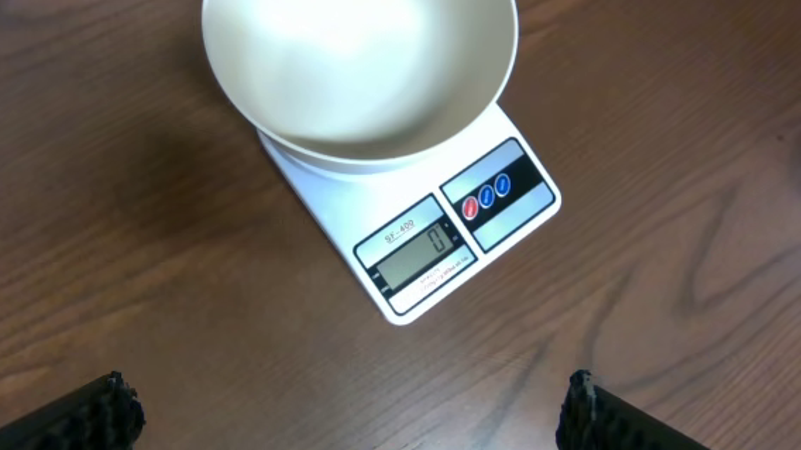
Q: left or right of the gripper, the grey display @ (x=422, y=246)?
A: I'm going with right.
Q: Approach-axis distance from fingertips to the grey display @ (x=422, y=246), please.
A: 20 centimetres.
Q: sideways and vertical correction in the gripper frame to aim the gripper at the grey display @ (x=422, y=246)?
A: The gripper should go 5 centimetres to the right and 6 centimetres down.
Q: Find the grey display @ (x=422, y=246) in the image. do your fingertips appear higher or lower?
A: The fingertips are lower in the image.
